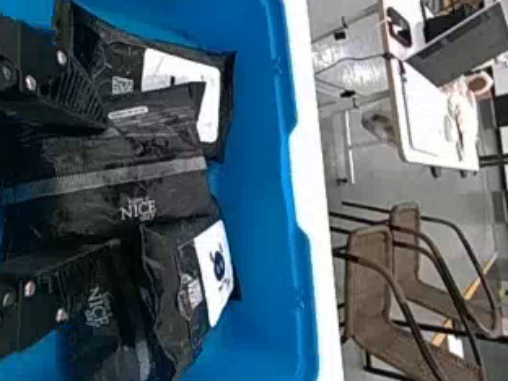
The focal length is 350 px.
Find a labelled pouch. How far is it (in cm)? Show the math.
Pixel: (188, 271)
Edge pixels: (175, 222), (201, 351)
Size in pixels = √((201 - 175)² + (351 - 222)²) = 132 px
True size ≈ 8.1 cm
Depth = focal length × true size / size in pixels = 350 × 8.1 / 132 = 21.5 cm
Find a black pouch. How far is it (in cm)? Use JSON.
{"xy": [131, 64], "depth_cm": 21.9}
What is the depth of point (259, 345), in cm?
28.5
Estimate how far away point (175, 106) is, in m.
0.22
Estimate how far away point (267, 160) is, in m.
0.28
